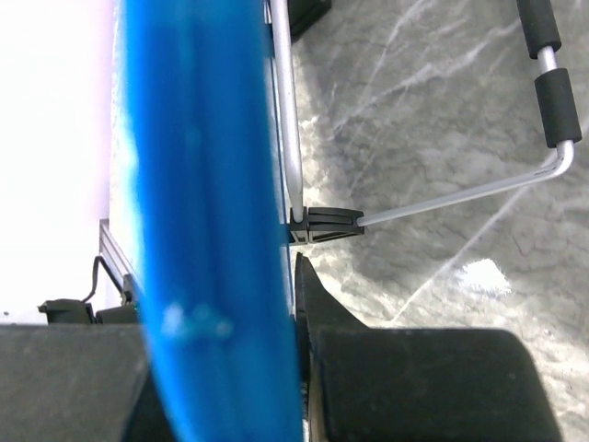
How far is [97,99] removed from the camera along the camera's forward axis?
656 millimetres

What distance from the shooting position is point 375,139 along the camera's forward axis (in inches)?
8.29

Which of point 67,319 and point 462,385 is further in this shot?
point 67,319

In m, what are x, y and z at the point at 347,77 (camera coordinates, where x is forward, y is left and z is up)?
(0.223, -0.028, 0.088)

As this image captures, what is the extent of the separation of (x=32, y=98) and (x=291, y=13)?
22.80 inches

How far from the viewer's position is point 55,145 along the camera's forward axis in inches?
25.38

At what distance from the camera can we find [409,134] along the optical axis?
0.194 meters

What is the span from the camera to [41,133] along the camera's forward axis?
0.626 m

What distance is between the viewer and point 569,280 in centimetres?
14.4

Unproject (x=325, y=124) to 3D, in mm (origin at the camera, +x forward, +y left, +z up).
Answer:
(241, -15, 63)

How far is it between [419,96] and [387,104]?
2.0 cm

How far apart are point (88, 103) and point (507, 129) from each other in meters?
0.708

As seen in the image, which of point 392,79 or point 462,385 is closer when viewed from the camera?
point 462,385

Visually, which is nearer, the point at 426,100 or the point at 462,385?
the point at 462,385

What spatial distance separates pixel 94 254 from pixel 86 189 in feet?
0.494

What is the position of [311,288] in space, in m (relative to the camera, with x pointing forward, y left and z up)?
(0.112, -0.003, -0.021)

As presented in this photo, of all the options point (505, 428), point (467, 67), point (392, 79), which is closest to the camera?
point (505, 428)

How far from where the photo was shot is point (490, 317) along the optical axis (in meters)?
0.168

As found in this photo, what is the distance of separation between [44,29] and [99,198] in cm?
30.4

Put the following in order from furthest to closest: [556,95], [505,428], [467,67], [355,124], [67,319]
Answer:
1. [67,319]
2. [355,124]
3. [467,67]
4. [556,95]
5. [505,428]

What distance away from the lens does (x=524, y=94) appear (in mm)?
151

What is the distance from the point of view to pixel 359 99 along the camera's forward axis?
0.714 ft

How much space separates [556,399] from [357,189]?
0.140m
